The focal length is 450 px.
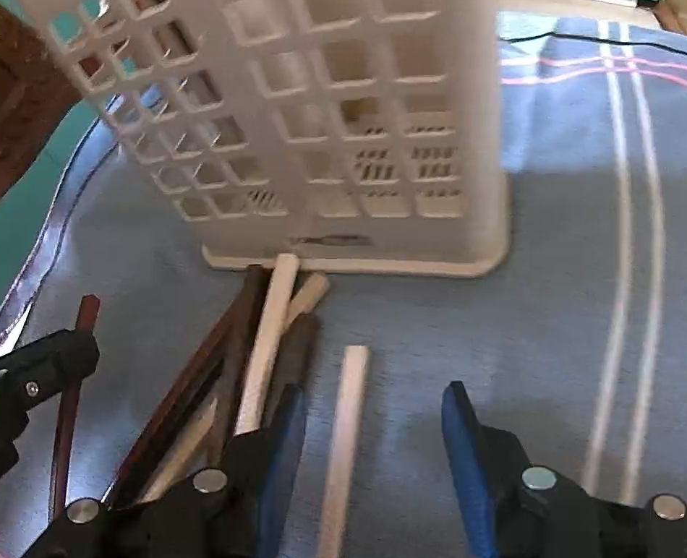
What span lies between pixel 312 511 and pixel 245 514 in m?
0.065

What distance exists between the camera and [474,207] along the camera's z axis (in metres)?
0.134

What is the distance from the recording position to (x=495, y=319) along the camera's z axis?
5.77 inches

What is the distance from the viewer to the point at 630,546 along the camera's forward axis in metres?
0.056

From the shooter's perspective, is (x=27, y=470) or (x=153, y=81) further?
(x=27, y=470)

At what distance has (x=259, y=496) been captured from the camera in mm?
76

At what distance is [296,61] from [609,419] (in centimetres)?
13.7

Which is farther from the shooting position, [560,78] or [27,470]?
[560,78]

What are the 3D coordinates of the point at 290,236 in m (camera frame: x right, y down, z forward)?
(-0.020, -0.016, 0.169)

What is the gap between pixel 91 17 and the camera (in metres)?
0.094

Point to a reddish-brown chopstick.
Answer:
(69, 415)

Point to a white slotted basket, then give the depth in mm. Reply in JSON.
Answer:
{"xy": [312, 89], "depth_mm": 107}

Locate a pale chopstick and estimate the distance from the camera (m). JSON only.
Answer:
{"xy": [337, 509], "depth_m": 0.125}

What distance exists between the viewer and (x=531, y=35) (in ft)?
0.707

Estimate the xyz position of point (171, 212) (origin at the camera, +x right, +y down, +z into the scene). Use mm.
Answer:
(-90, -34, 220)

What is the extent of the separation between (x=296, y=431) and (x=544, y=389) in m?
0.078

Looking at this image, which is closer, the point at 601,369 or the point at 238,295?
the point at 601,369

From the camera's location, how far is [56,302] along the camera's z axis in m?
0.204

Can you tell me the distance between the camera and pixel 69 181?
259 mm

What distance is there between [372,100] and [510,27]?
179 millimetres
